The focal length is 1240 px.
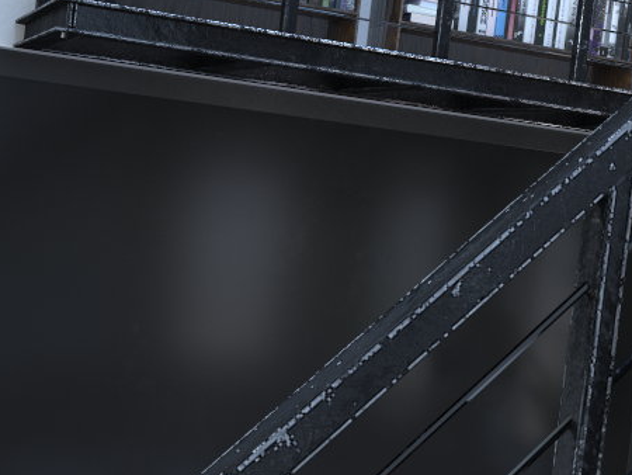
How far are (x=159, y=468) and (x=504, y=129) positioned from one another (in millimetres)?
1931

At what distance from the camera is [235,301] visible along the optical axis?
4.78 meters

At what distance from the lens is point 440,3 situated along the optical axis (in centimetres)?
385

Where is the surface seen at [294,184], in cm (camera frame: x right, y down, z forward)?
(-8, -20, 482)

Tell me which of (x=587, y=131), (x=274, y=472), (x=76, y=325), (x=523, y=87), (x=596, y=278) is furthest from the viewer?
(x=587, y=131)

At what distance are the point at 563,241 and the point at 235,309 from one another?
4.82 ft

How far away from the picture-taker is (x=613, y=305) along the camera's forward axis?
0.92m

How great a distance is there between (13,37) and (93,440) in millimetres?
1476

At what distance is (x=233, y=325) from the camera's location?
4.79m

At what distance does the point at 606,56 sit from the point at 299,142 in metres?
1.25

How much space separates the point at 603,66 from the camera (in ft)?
16.5

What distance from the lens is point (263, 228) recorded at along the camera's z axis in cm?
479

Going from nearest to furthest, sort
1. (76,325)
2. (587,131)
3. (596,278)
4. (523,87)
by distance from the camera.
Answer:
(596,278) < (523,87) < (76,325) < (587,131)

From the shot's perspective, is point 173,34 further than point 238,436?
No

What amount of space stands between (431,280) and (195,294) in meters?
3.88

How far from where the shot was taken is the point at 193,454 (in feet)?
15.7

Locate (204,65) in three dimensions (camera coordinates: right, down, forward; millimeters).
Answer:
(-394, -612, 4464)

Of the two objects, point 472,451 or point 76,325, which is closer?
point 76,325

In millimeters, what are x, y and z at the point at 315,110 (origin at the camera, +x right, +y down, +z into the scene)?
(-1, -491, 4819)

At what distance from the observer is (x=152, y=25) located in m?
3.54

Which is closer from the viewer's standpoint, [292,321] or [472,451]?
[292,321]

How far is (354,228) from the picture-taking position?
194 inches

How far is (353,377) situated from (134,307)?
12.7ft
